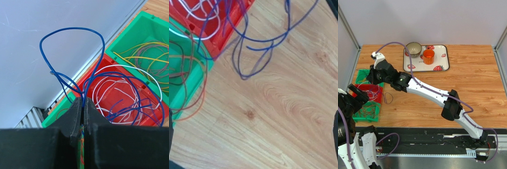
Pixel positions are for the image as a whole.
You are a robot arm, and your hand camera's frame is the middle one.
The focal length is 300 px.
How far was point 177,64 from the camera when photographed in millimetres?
421

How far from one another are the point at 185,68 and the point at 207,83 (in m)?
0.043

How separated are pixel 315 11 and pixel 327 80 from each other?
0.408ft

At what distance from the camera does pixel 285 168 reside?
0.489 metres

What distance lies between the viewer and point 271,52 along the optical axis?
1.605 feet

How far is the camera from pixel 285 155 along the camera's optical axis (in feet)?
1.610

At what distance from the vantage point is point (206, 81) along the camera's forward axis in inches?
15.81

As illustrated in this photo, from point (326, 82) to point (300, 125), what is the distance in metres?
0.092

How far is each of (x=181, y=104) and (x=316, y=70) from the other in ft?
0.823

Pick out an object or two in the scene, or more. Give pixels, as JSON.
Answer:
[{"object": "cables", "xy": [187, 7]}]

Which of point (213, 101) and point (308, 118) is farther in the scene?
point (308, 118)

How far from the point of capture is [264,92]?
48.1 centimetres

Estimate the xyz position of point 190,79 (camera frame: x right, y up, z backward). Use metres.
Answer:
(-0.082, 0.006, -0.389)

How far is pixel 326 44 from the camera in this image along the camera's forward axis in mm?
537

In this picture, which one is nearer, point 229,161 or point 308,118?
point 229,161

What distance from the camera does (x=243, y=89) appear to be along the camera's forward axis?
0.465 meters

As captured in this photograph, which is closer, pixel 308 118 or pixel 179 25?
pixel 179 25

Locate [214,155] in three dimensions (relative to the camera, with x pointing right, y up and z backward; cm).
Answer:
(-5.8, -10.4, -44.1)
